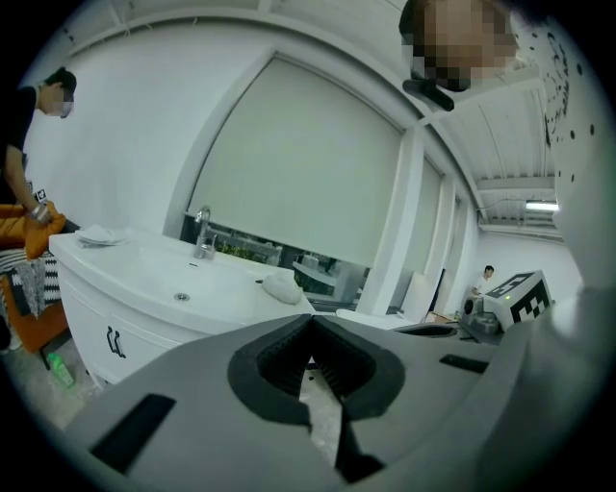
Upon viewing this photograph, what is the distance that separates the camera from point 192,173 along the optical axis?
696mm

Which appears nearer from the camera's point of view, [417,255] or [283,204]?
[283,204]

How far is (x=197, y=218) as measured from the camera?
49.6 centimetres

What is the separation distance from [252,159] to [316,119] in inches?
24.03

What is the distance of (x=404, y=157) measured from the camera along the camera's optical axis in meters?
1.192

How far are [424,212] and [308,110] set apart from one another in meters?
1.689

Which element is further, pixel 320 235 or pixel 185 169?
pixel 320 235

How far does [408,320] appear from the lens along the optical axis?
152.6 centimetres

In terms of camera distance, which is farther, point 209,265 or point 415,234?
point 415,234

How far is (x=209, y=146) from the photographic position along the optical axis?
74.5cm

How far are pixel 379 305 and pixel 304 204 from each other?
42.23 inches

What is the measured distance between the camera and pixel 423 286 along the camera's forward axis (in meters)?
1.576

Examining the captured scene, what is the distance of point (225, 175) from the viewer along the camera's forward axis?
816mm

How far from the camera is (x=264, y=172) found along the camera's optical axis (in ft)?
2.914

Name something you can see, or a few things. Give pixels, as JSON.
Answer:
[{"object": "sink", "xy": [159, 274]}]

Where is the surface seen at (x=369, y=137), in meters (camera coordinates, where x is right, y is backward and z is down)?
(0.577, -1.101, -0.979)

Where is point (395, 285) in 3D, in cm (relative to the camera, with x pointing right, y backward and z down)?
(81.7, -119.1, 38.5)

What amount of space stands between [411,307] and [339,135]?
7.162 ft
